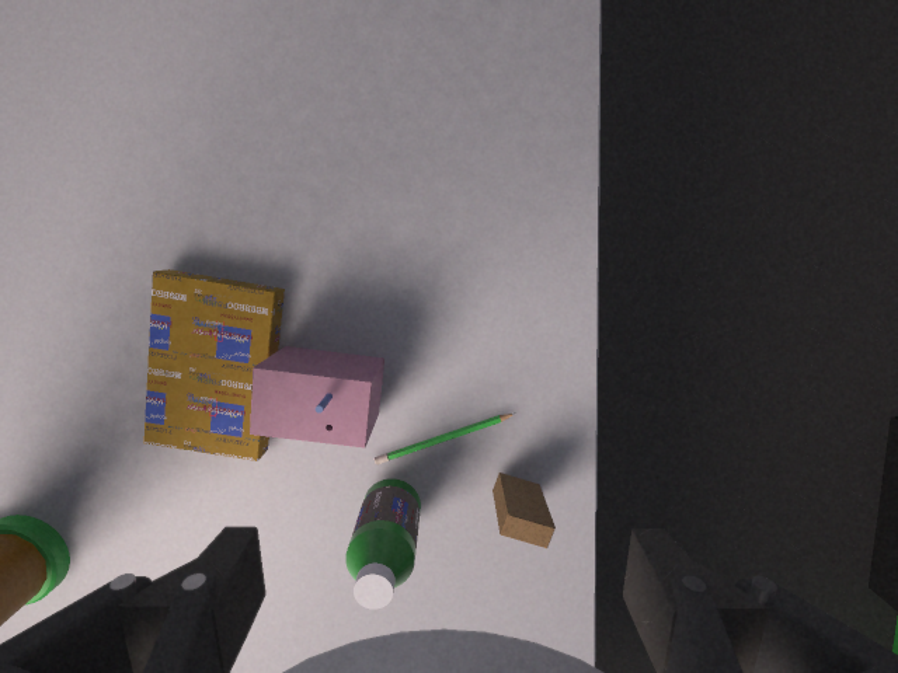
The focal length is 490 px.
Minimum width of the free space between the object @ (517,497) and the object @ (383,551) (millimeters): 72
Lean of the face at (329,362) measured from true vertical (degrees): 0
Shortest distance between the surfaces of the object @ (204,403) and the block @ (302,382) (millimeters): 6
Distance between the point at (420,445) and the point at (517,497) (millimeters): 102
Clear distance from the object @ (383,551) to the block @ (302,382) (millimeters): 67
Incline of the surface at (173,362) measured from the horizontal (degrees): 0
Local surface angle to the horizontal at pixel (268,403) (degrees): 0
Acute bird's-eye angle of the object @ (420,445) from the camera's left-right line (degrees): 20
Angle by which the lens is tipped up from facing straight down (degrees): 11
